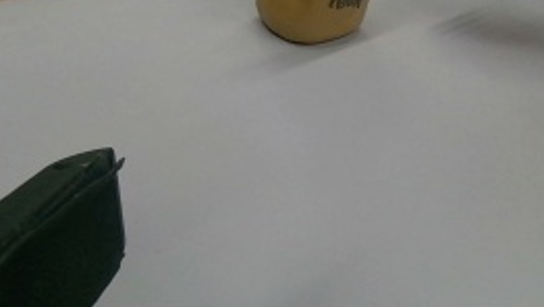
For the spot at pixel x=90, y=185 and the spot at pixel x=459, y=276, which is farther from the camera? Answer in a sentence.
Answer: Measured from the camera, the farther of the spot at pixel x=90, y=185 and the spot at pixel x=459, y=276 is the spot at pixel x=459, y=276.
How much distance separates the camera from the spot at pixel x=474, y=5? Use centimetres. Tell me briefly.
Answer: The spot at pixel x=474, y=5 sits 41.8 centimetres from the camera.
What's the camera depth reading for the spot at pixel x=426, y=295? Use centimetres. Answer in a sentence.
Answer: Along the camera's viewing axis, the spot at pixel x=426, y=295 is 17.7 centimetres out.
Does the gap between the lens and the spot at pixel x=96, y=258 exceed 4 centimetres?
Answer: yes
